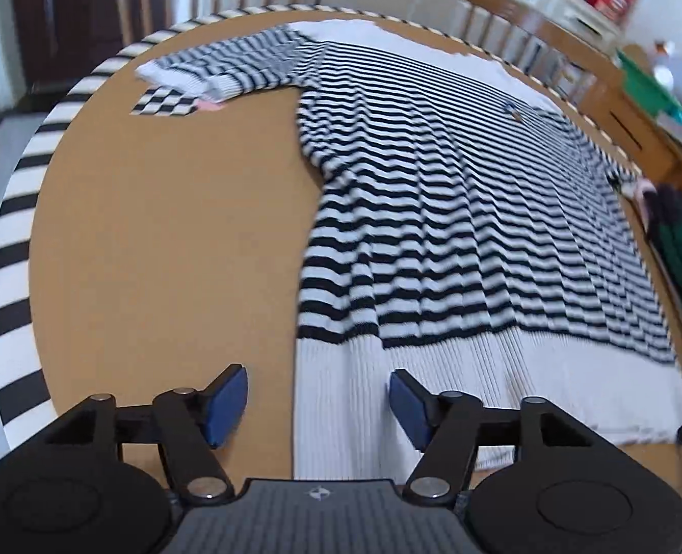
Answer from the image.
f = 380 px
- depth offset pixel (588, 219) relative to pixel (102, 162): 10.4 cm
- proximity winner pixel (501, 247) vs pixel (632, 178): pixel (501, 247)
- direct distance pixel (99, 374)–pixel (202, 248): 8.9 cm
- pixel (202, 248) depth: 20.1 cm
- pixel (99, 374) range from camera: 14.7 cm
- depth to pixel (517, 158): 34.4 cm
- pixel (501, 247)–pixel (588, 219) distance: 16.1 cm
